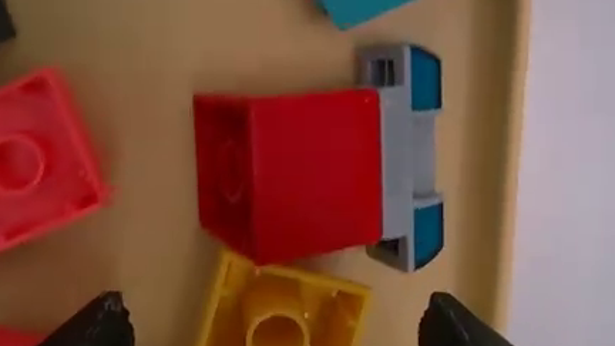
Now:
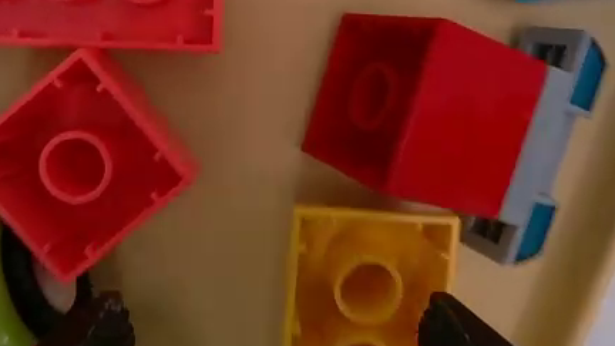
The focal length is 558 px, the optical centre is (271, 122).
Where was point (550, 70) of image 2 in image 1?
[381, 93]
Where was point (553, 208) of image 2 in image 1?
[438, 204]
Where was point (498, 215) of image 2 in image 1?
[382, 237]
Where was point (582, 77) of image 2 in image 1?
[416, 84]
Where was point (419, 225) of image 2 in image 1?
[314, 269]
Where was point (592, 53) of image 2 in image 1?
[419, 58]
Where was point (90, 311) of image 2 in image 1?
on the gripper
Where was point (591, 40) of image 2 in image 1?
[412, 49]
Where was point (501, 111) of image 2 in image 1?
[346, 149]
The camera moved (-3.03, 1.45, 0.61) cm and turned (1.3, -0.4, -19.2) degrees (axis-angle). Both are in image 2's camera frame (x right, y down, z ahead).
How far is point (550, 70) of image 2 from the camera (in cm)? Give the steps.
Same point in image 1: (381, 93)
Lens distortion: small
With the camera's turn undone = (381, 93) rotated by (-1.3, 0.4, 19.2) degrees = (386, 144)
Parallax in x = 386 - 550 = -164 px
Pixels from centre = 386 - 271 = 115 px
Depth = (focal length * move right - pixels from centre * move ahead) / parallax = (558 * (-3.03) - 115 * 0.61) / (-164) = (-1690.74 - 70.15) / (-164) = -1760.89 / (-164) = 10.7 cm
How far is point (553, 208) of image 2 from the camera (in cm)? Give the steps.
Same point in image 1: (438, 204)
Lens distortion: small
With the camera's turn undone = (438, 204) rotated by (-1.3, 0.4, 19.2) degrees = (404, 268)
Parallax in x = 404 - 553 = -149 px
Pixels from centre = 404 - 271 = 133 px
Depth = (focal length * move right - pixels from centre * move ahead) / parallax = (558 * (-3.03) - 133 * 0.61) / (-149) = (-1690.74 - 81.13) / (-149) = -1771.87 / (-149) = 11.9 cm
